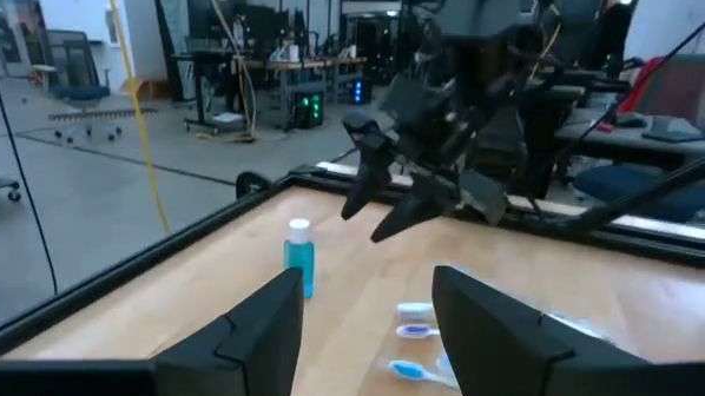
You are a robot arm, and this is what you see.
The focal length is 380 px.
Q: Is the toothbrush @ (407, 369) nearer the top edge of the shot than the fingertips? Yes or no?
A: no
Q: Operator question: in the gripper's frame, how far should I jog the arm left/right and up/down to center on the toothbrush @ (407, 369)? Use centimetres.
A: 5.5 centimetres right; 18.4 centimetres down
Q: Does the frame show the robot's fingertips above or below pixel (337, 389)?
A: above
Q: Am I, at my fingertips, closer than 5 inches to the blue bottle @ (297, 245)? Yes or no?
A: no
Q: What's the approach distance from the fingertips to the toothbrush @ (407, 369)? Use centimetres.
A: about 16.6 centimetres
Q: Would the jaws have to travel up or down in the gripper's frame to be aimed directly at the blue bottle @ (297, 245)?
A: down
